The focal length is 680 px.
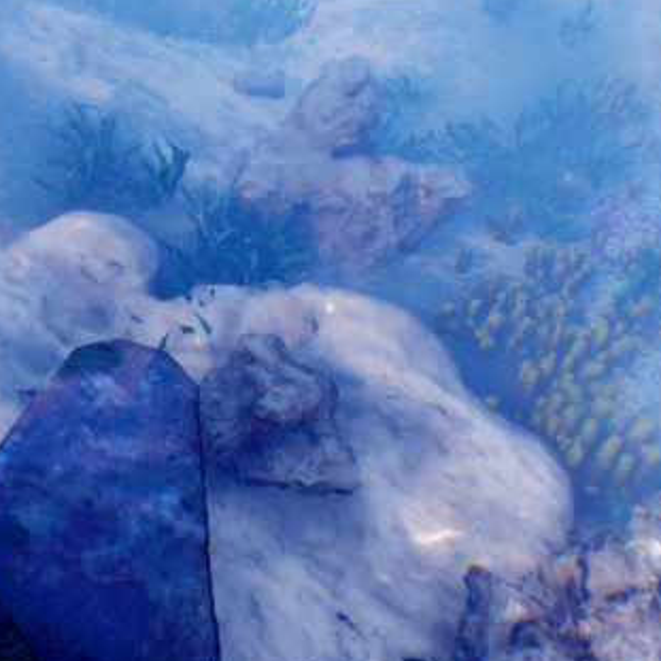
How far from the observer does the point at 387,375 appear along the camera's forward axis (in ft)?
23.3

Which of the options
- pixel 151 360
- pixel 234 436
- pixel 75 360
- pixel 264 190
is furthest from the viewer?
pixel 264 190

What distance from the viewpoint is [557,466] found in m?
6.88

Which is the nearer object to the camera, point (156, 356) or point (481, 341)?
point (156, 356)

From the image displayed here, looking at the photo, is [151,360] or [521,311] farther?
[521,311]

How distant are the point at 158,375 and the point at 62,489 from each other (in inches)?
48.0

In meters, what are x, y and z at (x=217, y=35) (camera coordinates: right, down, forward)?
(-2.69, -7.01, 15.43)

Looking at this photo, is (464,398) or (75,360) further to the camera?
(464,398)

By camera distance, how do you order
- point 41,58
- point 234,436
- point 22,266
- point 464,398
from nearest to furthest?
point 234,436
point 464,398
point 22,266
point 41,58

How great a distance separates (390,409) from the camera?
687cm

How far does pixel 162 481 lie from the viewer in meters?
4.09

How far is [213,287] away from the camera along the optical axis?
26.8 feet

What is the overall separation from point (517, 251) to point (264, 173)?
13.3 feet

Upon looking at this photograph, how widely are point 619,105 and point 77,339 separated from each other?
37.2ft

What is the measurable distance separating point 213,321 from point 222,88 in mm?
7579

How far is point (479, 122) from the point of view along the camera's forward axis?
14049mm

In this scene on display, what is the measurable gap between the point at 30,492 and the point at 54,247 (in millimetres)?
5031

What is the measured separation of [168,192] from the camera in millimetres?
9080

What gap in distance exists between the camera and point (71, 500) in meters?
3.74

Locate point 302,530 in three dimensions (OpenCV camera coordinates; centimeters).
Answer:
(-27, 163, 576)

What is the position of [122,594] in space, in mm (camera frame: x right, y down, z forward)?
(-1080, 1344, 3452)

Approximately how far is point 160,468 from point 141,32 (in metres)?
13.1

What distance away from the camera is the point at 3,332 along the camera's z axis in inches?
263
